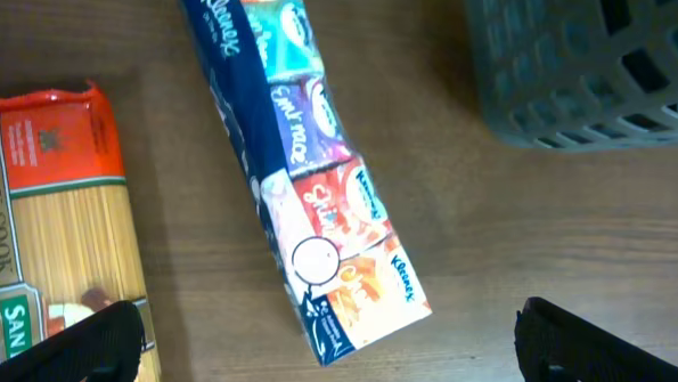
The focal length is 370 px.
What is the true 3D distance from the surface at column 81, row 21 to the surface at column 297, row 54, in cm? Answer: 17.0 centimeters
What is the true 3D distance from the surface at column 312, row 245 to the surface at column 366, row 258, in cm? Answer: 3.2 centimeters
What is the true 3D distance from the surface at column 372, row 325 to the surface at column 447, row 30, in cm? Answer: 24.4 centimeters
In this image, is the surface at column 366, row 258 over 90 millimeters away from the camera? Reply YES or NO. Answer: YES
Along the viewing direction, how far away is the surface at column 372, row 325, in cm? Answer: 21.2 centimeters
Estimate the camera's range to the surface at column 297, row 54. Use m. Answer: 0.216 meters
